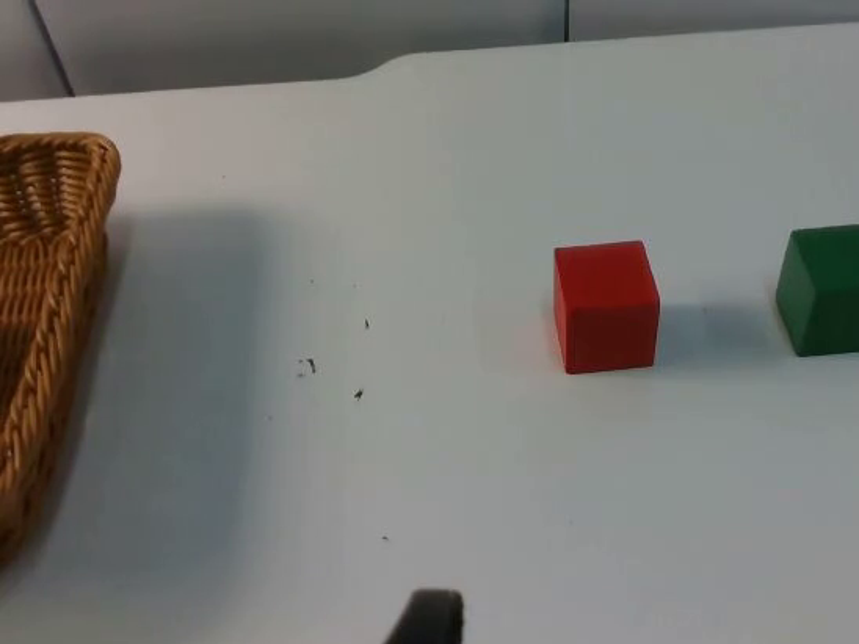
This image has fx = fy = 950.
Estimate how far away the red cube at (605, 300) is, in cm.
50.2
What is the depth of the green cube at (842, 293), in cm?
49.7
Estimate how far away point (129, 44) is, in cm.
75.5
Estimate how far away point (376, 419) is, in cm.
49.8
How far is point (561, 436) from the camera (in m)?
0.484
